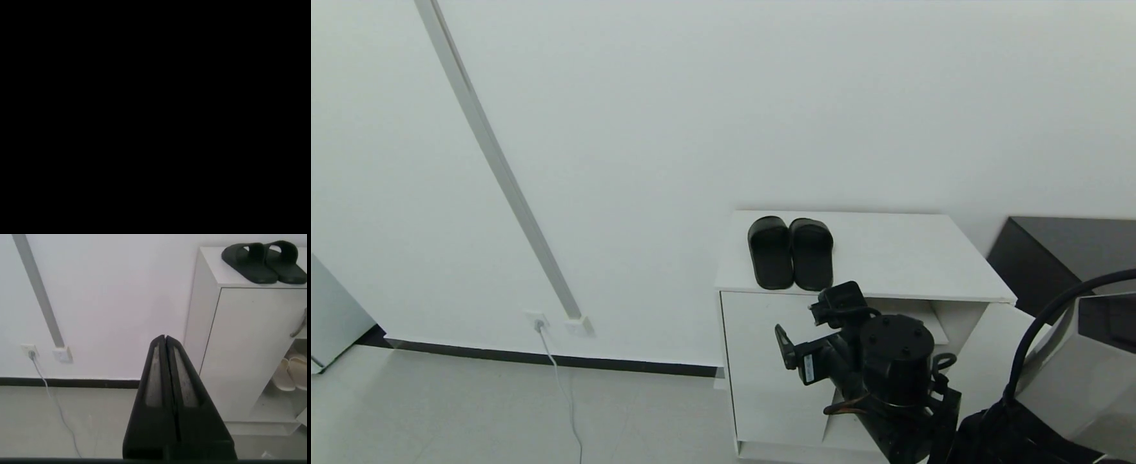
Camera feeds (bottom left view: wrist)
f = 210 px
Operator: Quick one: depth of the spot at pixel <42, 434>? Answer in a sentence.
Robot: The distance from the camera to the spot at pixel <42, 434> is 103.1cm.
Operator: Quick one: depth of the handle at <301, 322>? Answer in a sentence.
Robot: The distance from the camera to the handle at <301, 322> is 60.1cm.
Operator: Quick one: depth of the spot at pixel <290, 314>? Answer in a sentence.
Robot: The distance from the camera to the spot at pixel <290, 314> is 58.0cm.
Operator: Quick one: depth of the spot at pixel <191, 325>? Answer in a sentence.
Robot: The distance from the camera to the spot at pixel <191, 325> is 84.1cm.
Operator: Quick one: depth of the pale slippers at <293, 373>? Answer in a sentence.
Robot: The distance from the camera to the pale slippers at <293, 373> is 88.3cm.
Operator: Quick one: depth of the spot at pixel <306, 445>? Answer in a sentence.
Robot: The distance from the camera to the spot at pixel <306, 445> is 108.0cm.
